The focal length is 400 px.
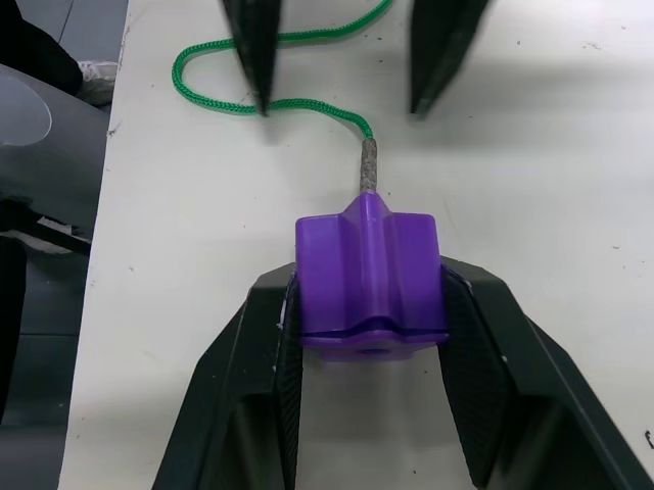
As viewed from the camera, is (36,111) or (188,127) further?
(36,111)

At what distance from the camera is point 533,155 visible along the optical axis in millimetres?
129

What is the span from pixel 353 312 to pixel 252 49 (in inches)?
2.74

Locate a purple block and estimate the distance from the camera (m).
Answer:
(370, 273), 0.076 m

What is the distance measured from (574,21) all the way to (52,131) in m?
0.309

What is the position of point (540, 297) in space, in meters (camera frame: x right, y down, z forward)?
(0.059, 0.015, 0.111)

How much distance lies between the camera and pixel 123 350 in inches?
3.96

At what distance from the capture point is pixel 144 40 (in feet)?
0.456

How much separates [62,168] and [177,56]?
7.84 inches

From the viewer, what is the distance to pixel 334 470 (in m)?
0.093

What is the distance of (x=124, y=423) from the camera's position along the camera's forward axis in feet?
0.311

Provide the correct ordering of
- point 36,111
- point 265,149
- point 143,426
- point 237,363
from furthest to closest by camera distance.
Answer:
point 36,111, point 265,149, point 143,426, point 237,363

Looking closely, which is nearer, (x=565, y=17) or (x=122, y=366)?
(x=122, y=366)

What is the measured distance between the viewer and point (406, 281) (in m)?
0.082

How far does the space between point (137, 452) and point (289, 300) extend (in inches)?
2.21

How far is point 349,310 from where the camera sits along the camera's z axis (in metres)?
0.078

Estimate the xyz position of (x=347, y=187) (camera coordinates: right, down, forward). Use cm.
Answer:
(0.6, -1.6, 12.1)

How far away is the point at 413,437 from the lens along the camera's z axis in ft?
0.319
